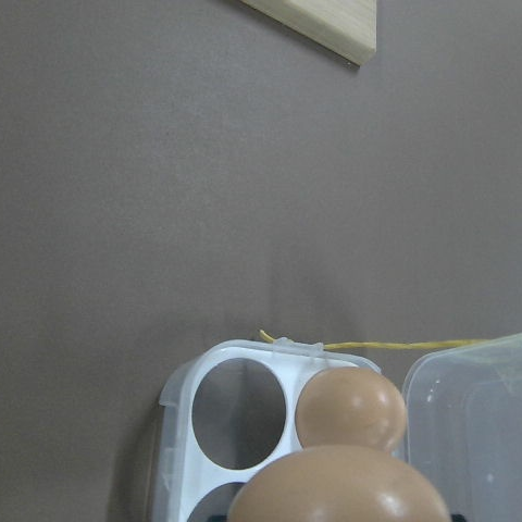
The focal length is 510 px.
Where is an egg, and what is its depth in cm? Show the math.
Position in the image: (350, 405)
Edge pixels: (297, 405), (406, 411)
Apparent size = √((406 - 297)² + (411 - 405)²) = 109 px
True size ≈ 4.5 cm
Distance from the camera = focal length · true size / apparent size = 510 · 4.5 / 109 = 21.1 cm
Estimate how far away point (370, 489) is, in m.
0.131
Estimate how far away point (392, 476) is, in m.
0.137
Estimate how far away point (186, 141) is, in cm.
25.8
